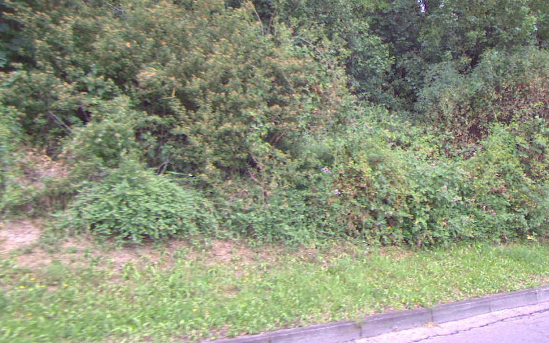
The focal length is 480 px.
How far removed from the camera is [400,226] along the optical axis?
7.19m

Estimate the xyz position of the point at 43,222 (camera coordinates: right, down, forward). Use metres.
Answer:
(-2.43, 0.52, 5.12)

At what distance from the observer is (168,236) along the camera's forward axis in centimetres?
563

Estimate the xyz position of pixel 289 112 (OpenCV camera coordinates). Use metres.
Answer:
(0.20, -0.77, 6.50)

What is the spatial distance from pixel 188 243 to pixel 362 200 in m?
2.68

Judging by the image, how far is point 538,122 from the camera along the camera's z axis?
8629 mm

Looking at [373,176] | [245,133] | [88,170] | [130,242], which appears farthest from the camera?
[373,176]

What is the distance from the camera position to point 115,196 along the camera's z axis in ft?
18.0

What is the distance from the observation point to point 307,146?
22.7ft

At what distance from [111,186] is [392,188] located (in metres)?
3.95

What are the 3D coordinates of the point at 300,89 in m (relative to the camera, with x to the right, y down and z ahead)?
(0.35, -1.09, 6.67)

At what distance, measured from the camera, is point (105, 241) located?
511cm

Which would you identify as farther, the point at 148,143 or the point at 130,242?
the point at 148,143

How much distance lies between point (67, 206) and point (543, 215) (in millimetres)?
7635

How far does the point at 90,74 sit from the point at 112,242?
2574 millimetres

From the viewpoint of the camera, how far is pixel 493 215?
8.19 meters

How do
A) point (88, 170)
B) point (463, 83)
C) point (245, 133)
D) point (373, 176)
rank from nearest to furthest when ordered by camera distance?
point (88, 170)
point (245, 133)
point (373, 176)
point (463, 83)

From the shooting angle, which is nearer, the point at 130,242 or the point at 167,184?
the point at 130,242

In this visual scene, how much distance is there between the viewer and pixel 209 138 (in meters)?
6.34

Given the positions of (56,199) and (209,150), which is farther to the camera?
(209,150)

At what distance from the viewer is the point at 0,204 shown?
526cm

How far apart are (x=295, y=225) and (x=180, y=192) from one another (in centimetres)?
156

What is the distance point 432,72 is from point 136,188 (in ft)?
24.8
